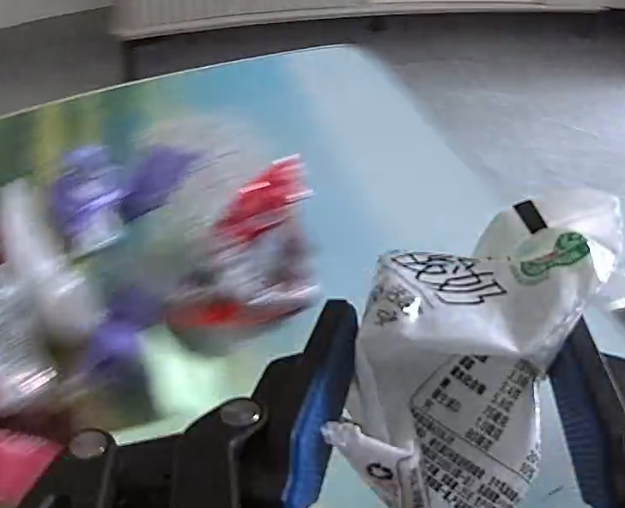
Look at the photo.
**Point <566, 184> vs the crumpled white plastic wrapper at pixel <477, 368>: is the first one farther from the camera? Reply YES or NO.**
YES.

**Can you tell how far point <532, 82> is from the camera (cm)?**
Roughly 132.7 cm.

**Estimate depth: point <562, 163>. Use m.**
Roughly 1.100 m.

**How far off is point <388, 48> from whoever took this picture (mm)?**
Roughly 1394 mm.

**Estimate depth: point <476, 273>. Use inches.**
Roughly 4.6 in.

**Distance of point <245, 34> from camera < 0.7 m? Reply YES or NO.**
NO.

